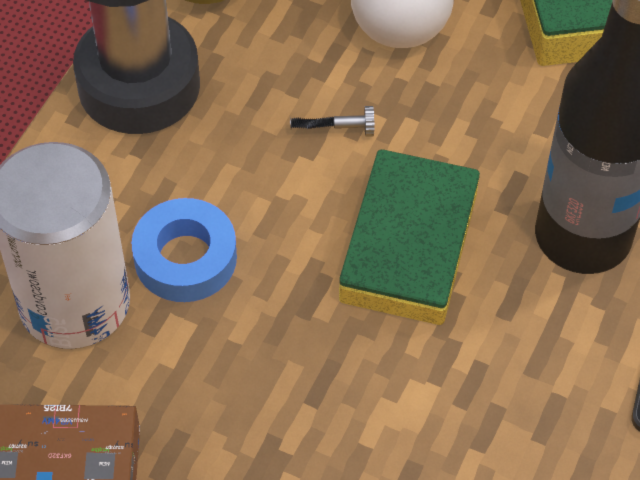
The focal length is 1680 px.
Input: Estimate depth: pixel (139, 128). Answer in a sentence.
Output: From the look of it, pixel (139, 128) is 1.056 m from the camera.
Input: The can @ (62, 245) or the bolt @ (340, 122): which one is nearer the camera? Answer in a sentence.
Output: Of the bolt @ (340, 122) and the can @ (62, 245), the one nearer the lens is the can.
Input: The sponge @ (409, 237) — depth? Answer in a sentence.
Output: The camera is separated from the sponge @ (409, 237) by 0.993 m.
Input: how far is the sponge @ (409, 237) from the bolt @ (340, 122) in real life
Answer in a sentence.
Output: From the bolt @ (340, 122) to the sponge @ (409, 237) it is 0.104 m.
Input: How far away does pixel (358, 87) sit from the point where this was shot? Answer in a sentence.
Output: Pixel (358, 87) is at a depth of 1.086 m.
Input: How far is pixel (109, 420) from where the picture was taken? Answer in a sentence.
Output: Looking through the camera, pixel (109, 420) is about 0.923 m away.
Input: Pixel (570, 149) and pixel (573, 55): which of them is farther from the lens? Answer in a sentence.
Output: Looking at pixel (570, 149) and pixel (573, 55), the one further back is pixel (573, 55).
